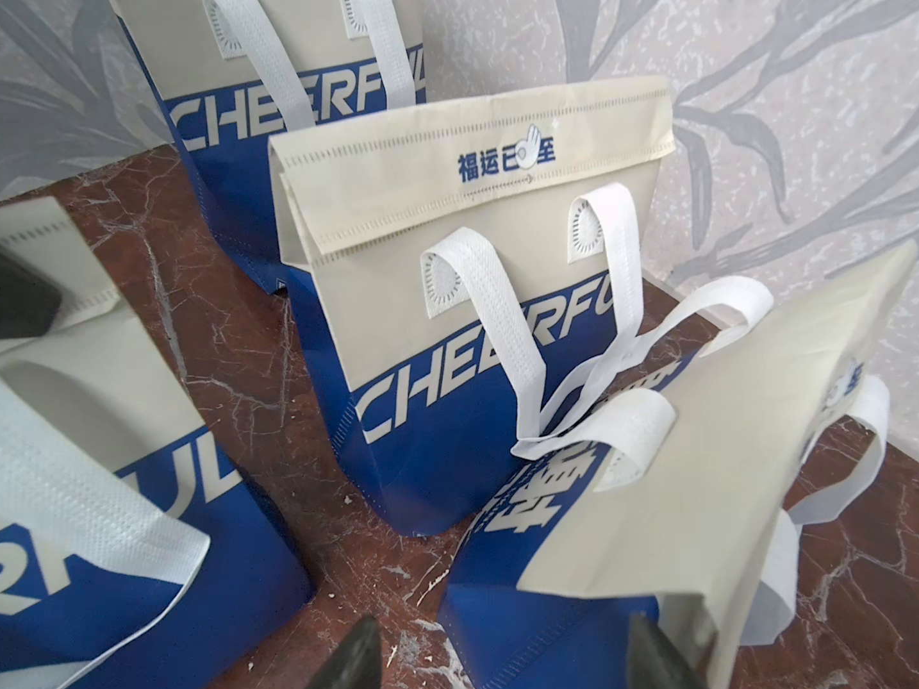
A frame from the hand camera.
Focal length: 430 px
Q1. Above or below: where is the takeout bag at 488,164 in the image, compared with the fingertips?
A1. Above.

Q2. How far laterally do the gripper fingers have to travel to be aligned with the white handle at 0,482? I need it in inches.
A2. 5.8 left

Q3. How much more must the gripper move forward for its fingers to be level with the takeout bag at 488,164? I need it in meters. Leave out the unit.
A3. 0.130

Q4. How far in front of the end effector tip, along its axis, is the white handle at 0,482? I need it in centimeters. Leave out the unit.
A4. 3.7

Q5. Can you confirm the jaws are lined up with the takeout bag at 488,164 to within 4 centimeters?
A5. No.

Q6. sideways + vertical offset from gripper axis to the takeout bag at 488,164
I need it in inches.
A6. 0.3 left, 3.4 up

